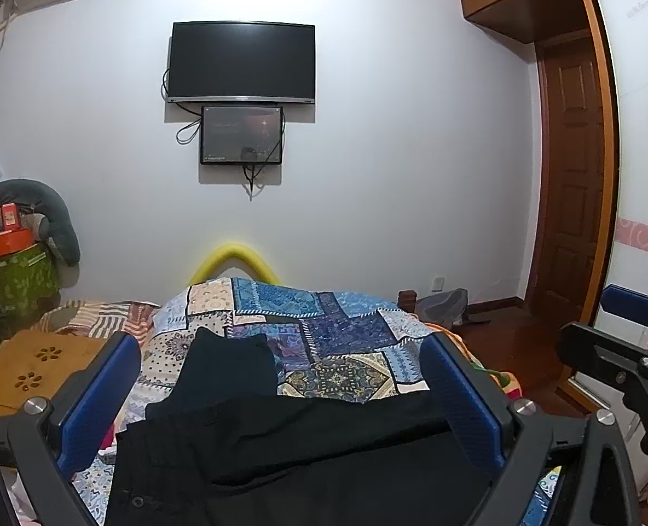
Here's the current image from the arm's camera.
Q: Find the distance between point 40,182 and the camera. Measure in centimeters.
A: 127.0 centimeters
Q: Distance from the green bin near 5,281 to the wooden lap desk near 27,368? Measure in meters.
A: 0.796 meters
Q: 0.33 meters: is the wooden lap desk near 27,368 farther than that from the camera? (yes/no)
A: Yes
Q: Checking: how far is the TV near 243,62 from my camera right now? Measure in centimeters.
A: 136.5 centimeters
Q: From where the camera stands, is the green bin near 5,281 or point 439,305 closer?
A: The green bin near 5,281
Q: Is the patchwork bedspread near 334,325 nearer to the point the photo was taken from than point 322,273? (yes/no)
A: Yes
